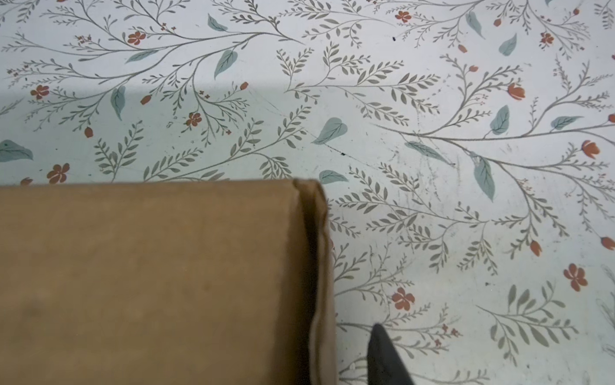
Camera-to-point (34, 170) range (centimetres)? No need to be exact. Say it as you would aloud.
Twenty-five centimetres.

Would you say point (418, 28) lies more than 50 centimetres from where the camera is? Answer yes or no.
No.

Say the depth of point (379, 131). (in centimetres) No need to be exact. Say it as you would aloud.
Twenty-four centimetres.

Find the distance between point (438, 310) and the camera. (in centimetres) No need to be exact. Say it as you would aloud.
Twenty centimetres.

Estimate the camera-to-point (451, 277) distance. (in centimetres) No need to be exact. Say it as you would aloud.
Twenty centimetres.

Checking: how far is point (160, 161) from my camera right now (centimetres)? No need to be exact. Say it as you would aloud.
Twenty-five centimetres.

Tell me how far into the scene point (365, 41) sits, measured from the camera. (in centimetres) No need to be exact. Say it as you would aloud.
Twenty-seven centimetres.

